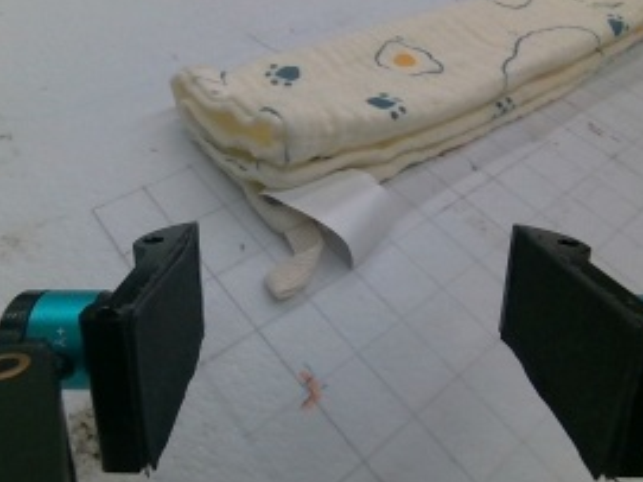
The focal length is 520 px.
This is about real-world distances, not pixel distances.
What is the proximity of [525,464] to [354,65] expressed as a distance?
160 mm

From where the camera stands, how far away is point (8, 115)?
0.201 meters

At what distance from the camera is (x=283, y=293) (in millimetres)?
162

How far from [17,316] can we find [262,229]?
0.355 feet

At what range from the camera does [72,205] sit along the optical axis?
176mm

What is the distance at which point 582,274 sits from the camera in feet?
0.274

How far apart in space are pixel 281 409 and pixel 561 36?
21.8 cm

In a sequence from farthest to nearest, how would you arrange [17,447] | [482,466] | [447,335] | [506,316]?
[447,335]
[482,466]
[506,316]
[17,447]

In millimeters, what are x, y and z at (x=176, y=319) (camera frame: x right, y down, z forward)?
(-24, 13, 86)

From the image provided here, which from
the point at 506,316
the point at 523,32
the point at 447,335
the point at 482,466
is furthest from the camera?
the point at 523,32

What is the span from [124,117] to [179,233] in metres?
0.135

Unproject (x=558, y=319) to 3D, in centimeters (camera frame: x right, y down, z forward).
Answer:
(4.0, 1.3, 8.8)

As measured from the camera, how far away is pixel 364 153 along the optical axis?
19.1 centimetres

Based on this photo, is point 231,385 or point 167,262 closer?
point 167,262

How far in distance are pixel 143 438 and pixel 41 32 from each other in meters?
0.239

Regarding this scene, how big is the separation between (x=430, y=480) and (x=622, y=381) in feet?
0.252

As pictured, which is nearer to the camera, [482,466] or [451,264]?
[482,466]

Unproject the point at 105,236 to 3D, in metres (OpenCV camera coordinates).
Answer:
(-0.072, -0.002, 0.170)

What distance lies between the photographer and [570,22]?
0.260 meters

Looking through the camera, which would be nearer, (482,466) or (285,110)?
(482,466)

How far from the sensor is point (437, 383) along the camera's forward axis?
0.152m

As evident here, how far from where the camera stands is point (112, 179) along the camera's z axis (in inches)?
7.34

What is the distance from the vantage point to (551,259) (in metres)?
0.091
